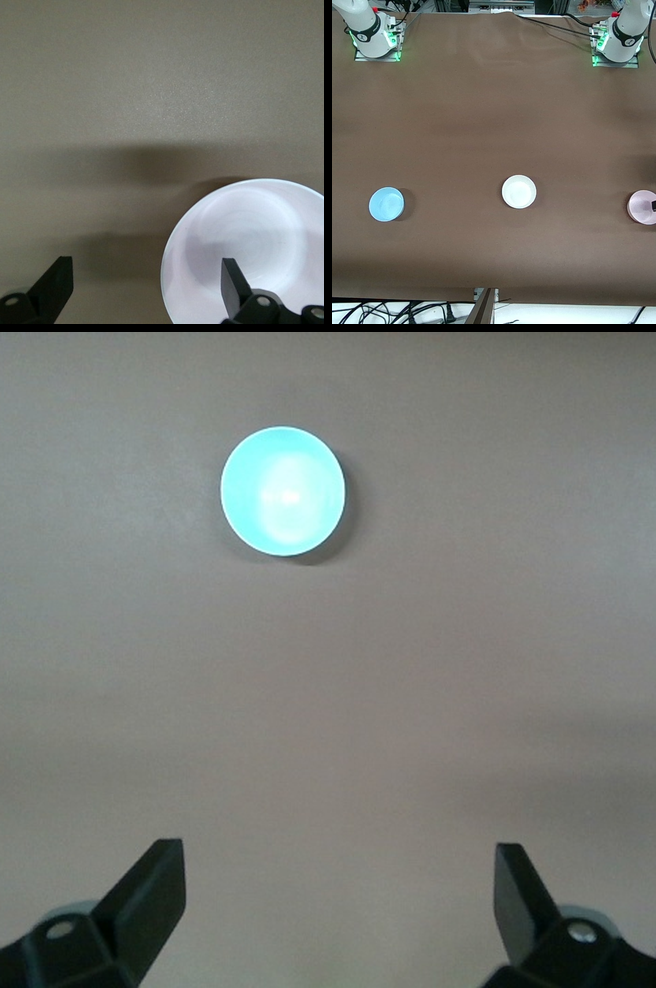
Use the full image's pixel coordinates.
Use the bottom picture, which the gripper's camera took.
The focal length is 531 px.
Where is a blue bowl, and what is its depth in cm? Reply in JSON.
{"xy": [283, 491], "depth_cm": 53.7}
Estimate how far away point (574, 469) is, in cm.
53.5
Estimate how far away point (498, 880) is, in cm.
14.3
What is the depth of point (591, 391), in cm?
52.3
